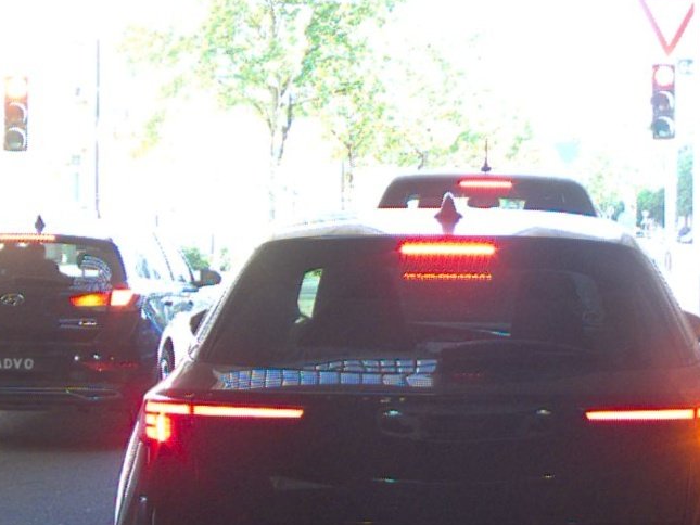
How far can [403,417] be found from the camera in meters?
4.26

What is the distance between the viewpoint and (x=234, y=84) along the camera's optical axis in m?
54.7

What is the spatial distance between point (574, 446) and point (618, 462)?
175 millimetres

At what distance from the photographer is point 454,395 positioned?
4.25m

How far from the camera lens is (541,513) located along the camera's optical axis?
13.9 feet

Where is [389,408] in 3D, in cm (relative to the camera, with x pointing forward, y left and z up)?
(425, -10, -34)

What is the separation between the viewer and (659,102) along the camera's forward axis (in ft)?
63.0

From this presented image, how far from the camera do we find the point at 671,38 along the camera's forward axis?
1937 centimetres

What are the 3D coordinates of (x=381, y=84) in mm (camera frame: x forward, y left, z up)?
(59182, -1057, 5741)

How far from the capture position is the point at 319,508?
172 inches

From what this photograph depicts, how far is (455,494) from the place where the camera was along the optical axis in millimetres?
4228

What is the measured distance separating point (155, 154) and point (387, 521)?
61.3 metres

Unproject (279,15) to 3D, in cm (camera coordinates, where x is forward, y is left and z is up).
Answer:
(5708, 225, 762)

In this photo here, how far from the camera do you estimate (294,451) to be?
4.42m

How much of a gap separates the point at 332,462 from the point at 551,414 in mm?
545

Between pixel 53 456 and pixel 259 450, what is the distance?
729cm
